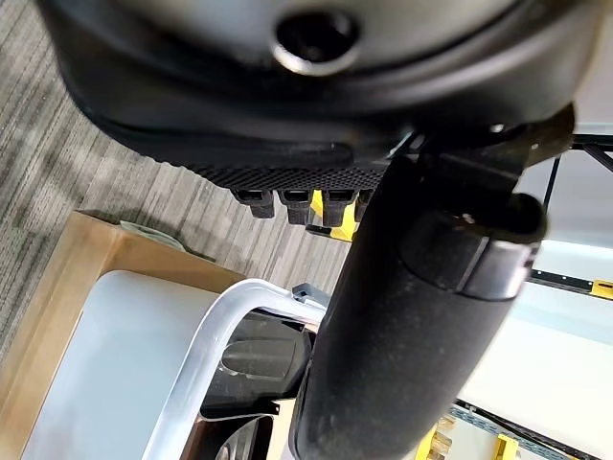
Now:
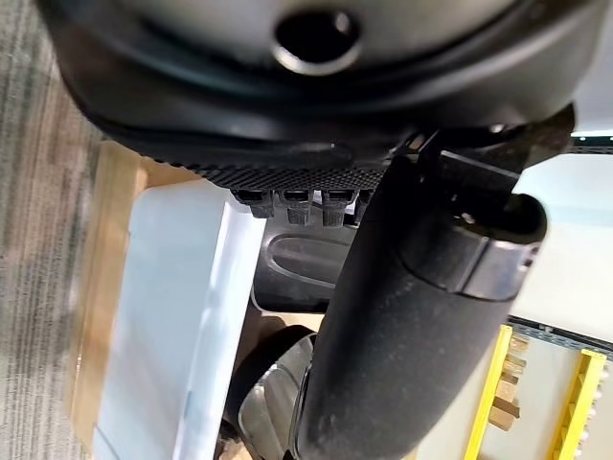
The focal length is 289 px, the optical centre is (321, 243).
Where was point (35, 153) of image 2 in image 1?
[3, 216]
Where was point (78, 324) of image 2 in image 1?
[1, 392]
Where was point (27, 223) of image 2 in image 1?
out of view
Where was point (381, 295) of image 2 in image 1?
on the gripper
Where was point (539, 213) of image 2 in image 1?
on the gripper
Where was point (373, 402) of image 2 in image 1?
moved
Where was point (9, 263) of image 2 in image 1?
out of view
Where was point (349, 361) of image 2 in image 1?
on the gripper
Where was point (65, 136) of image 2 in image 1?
[38, 202]
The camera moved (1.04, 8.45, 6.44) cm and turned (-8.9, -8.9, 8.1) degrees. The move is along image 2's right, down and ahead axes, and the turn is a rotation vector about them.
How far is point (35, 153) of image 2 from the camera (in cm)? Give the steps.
Match in image 1: (3, 216)
Lens distortion: too large to triangulate
Depth ~ 42.1 cm
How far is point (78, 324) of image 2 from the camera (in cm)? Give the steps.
Match in image 1: (1, 392)
Lens distortion: too large to triangulate
Depth ~ 50.3 cm
